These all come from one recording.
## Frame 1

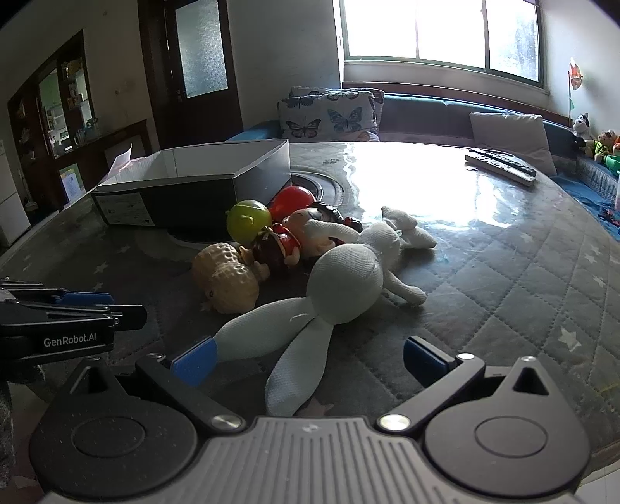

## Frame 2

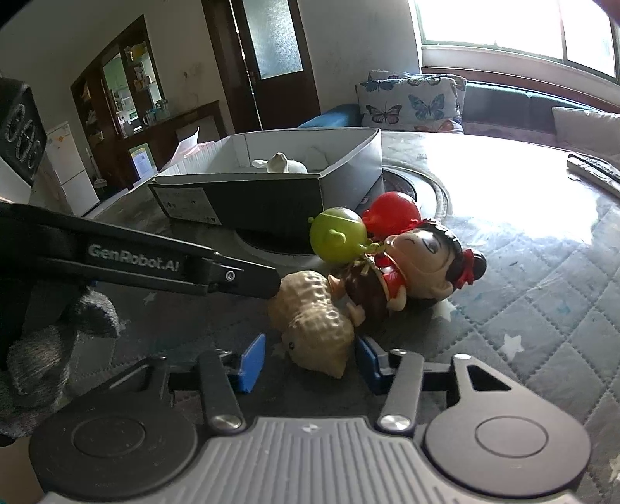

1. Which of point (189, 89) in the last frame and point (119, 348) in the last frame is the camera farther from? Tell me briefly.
Point (189, 89) in the last frame is more distant.
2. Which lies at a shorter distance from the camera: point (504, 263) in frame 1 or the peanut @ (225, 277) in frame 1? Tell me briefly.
Closer: the peanut @ (225, 277) in frame 1
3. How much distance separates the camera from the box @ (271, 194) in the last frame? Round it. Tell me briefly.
Estimated at 0.26 metres.
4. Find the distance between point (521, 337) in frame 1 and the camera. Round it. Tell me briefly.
Depth: 0.19 metres.
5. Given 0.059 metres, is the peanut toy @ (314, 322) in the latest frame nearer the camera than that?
no
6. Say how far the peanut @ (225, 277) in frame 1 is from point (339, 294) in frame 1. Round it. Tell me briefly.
Best guess: 0.09 metres.
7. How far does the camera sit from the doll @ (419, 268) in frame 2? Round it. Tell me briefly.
I'd estimate 0.17 metres.
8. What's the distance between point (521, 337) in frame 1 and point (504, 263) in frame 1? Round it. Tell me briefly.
Looks like 0.10 metres.
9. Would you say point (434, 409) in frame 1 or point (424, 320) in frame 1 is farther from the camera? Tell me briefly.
It's point (424, 320) in frame 1.
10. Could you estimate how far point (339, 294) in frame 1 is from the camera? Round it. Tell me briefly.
Approximately 0.20 metres.
